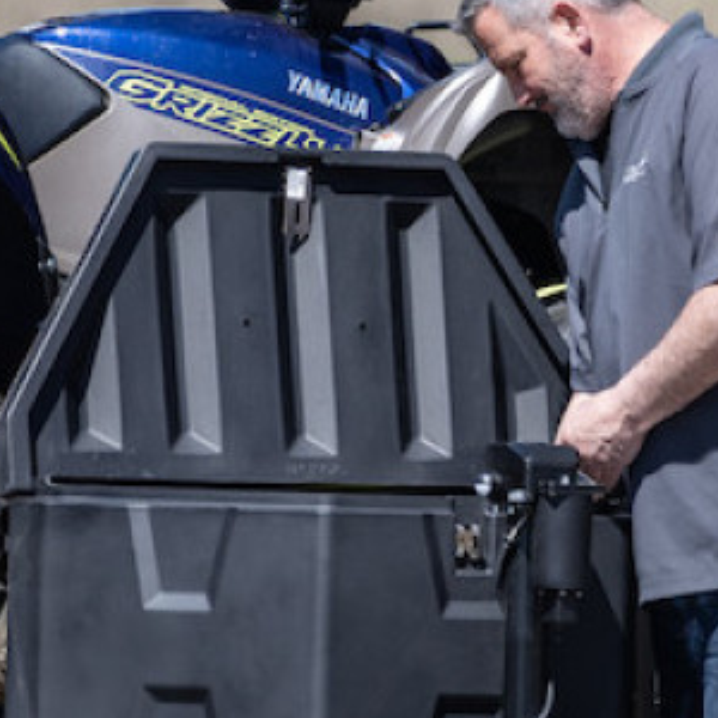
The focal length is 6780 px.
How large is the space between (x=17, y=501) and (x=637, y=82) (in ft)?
4.22

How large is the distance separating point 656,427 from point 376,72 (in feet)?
5.19

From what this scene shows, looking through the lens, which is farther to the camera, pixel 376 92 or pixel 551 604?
pixel 376 92

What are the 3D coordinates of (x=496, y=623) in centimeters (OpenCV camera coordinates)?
(19, 36, 933)

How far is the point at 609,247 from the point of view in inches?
396

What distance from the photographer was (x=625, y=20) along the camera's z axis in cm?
1015

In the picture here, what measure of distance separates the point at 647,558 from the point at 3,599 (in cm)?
94

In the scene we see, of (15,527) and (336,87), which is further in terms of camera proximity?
(336,87)

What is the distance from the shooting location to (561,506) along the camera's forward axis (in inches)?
357

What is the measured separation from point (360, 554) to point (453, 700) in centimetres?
26

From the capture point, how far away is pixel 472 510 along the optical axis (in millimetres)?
9304

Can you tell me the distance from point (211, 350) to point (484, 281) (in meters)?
0.42

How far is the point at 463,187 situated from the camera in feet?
31.2

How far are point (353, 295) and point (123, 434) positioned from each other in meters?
0.39

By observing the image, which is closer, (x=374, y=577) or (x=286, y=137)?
(x=374, y=577)

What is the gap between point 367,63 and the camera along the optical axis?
11.3m

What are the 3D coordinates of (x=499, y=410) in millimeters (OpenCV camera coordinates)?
(198, 73, 9594)

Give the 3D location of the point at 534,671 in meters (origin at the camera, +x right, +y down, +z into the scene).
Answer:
(0.24, 0.42, 9.18)

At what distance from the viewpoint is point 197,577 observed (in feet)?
30.5

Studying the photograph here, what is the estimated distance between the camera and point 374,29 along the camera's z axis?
454 inches

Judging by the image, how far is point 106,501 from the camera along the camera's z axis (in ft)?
30.5
